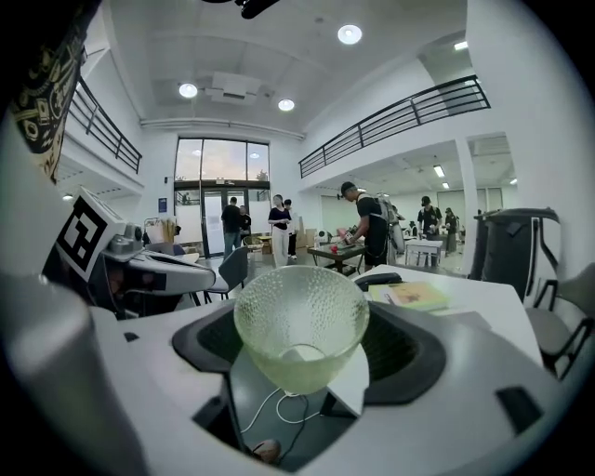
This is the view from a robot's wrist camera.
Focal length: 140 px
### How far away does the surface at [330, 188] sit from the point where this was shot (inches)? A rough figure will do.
248in

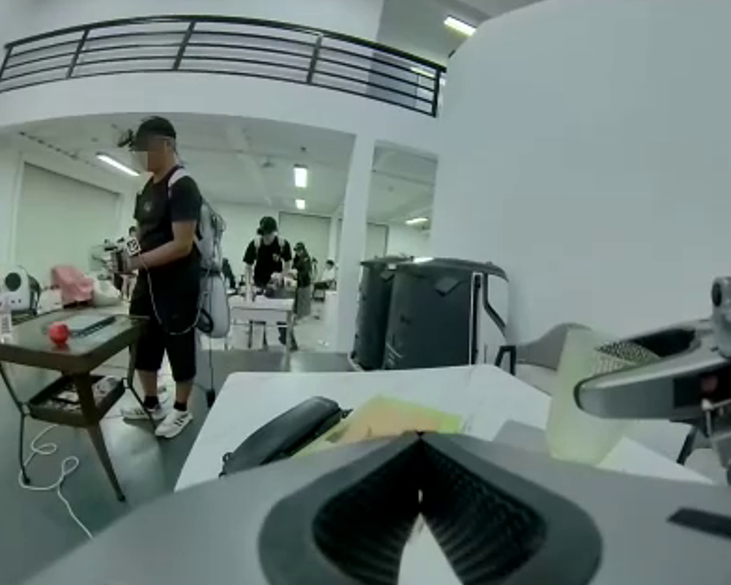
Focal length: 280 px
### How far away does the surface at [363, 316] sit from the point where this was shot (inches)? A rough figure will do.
94in

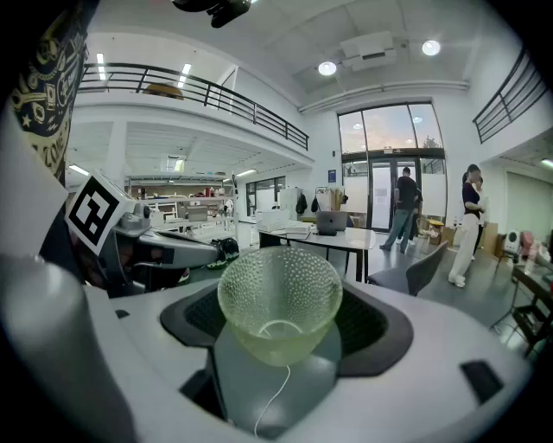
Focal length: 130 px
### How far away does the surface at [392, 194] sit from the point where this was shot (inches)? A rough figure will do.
135in

